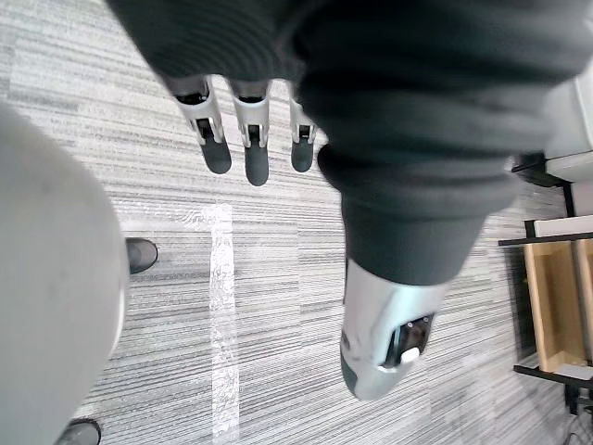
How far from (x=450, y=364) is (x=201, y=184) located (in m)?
0.978

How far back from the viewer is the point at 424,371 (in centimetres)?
88.7

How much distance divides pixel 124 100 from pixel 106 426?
1.866ft

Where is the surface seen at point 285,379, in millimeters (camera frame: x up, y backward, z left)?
(-344, -644, 40)

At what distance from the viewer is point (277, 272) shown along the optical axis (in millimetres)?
651

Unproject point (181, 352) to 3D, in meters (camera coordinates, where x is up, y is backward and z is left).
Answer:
(-0.235, -0.536, 0.233)

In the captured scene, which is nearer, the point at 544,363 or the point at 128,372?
the point at 128,372

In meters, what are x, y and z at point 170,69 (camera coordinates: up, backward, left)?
(0.045, -0.080, 0.038)

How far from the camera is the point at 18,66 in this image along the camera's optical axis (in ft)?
1.464

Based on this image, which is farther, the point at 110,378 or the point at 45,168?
the point at 110,378

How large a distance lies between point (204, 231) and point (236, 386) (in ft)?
1.081

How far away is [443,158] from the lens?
0.052 m

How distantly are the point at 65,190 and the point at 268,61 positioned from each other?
0.121 metres

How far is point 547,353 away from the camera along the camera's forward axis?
3.812 feet

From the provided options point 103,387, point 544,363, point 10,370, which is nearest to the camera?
point 10,370

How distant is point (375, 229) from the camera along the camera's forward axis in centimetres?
6.2

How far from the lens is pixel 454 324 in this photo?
988 millimetres

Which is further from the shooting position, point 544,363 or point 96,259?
point 544,363

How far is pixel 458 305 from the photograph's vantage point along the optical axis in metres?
1.008

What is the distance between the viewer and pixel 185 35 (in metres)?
0.068

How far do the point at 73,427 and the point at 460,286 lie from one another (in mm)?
1112

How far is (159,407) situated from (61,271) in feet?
1.708

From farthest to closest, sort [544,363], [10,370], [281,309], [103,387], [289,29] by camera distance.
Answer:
[544,363], [281,309], [103,387], [10,370], [289,29]
